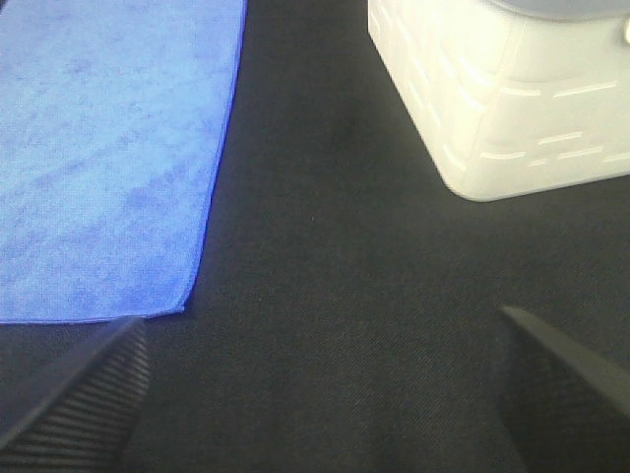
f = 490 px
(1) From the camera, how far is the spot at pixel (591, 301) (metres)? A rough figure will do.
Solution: 0.34
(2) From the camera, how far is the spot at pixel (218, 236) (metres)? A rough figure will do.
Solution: 0.41
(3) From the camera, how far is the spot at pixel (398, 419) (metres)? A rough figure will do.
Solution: 0.31
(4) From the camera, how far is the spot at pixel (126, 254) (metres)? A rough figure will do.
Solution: 0.40
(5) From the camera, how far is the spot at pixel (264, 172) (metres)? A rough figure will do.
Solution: 0.45
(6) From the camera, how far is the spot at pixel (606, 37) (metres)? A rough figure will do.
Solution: 0.27
